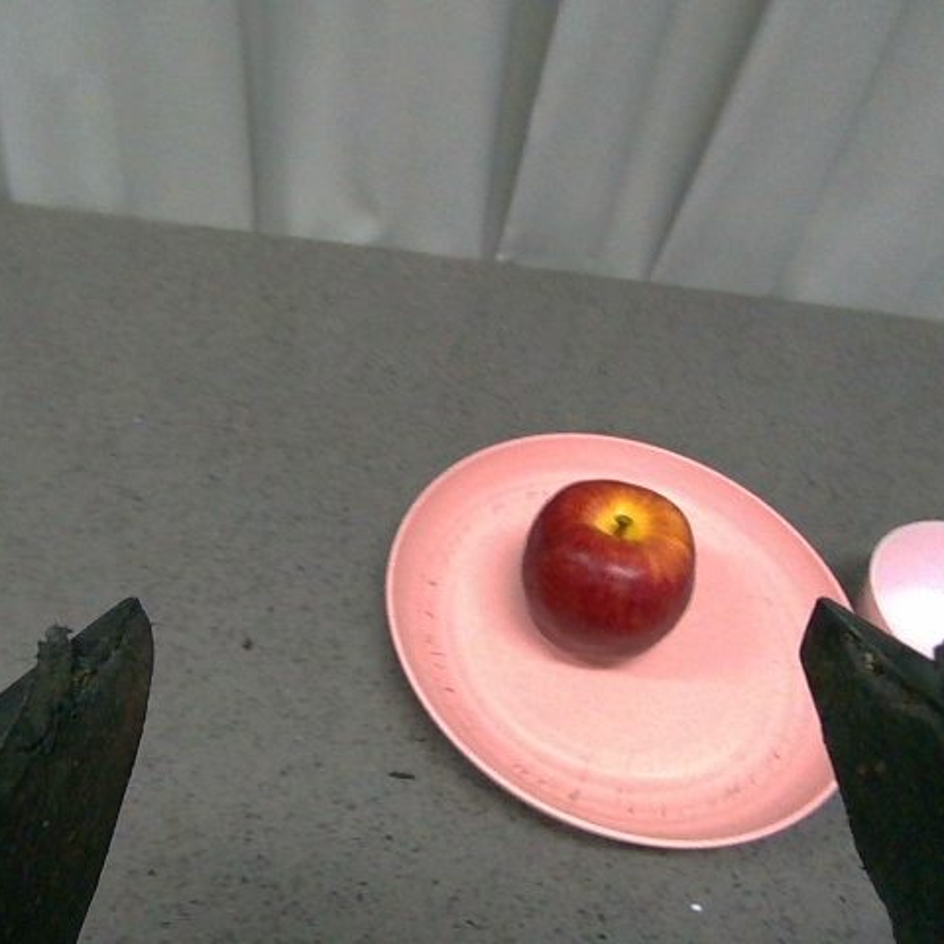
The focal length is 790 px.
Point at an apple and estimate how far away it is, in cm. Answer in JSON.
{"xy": [610, 549], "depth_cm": 33.2}
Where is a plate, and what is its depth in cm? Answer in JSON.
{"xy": [685, 746], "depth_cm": 34.9}
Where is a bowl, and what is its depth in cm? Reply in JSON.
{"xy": [939, 575], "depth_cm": 41.6}
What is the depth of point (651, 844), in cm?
30.5
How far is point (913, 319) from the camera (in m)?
0.642
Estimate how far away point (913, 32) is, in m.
0.504
